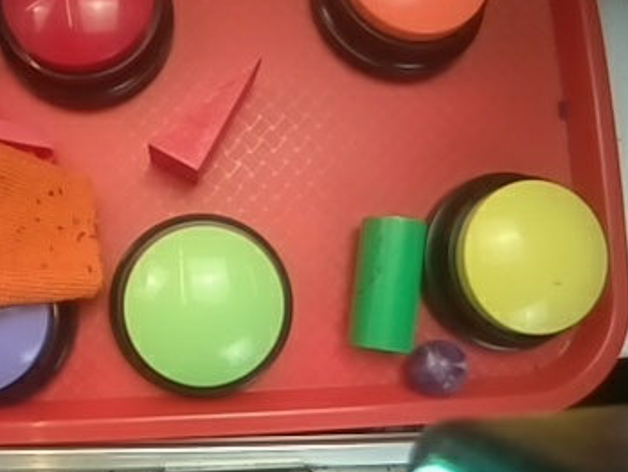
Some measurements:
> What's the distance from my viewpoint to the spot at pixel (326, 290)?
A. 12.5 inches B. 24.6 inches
A. 12.5 inches
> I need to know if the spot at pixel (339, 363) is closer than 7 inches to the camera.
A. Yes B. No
B. No
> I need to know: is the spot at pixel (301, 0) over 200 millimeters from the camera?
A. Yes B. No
A. Yes
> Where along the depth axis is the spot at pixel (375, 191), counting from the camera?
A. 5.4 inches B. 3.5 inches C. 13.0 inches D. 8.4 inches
C. 13.0 inches
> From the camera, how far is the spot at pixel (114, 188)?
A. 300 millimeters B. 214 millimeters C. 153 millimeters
A. 300 millimeters
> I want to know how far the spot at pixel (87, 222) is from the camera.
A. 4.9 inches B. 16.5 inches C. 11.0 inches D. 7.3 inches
C. 11.0 inches
